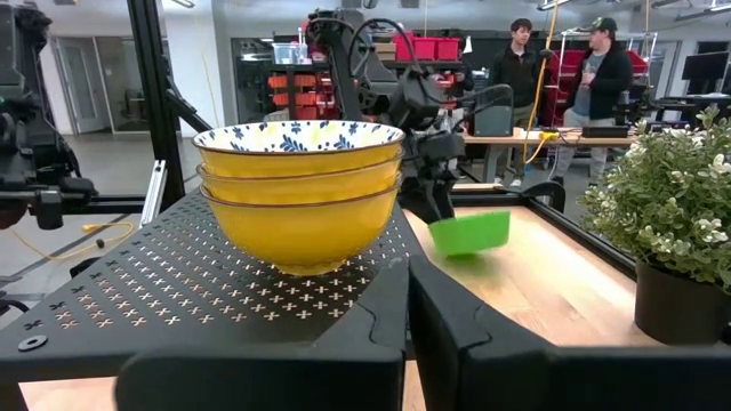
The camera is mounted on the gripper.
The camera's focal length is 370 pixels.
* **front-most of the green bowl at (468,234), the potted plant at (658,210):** the potted plant
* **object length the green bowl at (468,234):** 10.6 centimetres
